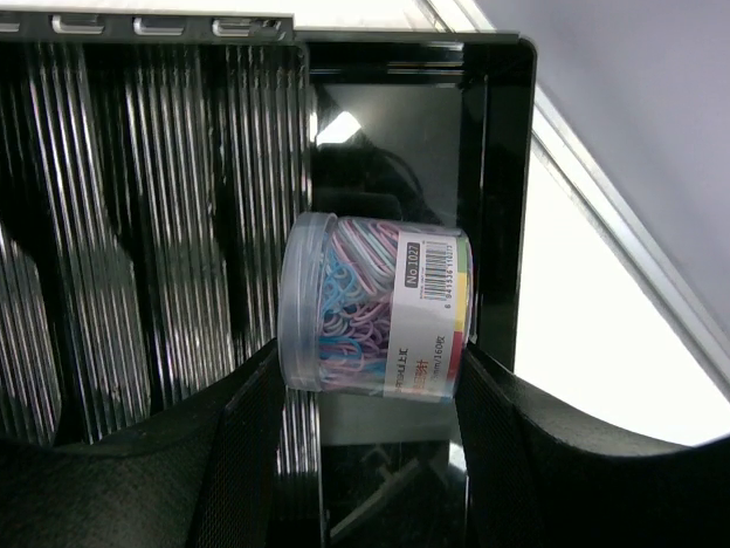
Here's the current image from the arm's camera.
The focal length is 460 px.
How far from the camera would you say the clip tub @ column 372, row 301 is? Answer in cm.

Roughly 12.9 cm from the viewpoint.

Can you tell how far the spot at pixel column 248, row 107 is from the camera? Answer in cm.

I'd say 20.5 cm.

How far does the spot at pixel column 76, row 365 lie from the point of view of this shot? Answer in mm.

About 227 mm.

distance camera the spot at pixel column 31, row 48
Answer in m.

Approximately 0.186 m.

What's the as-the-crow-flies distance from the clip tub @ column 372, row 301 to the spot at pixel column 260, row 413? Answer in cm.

My estimate is 4.3 cm.

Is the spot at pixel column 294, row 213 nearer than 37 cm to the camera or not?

yes

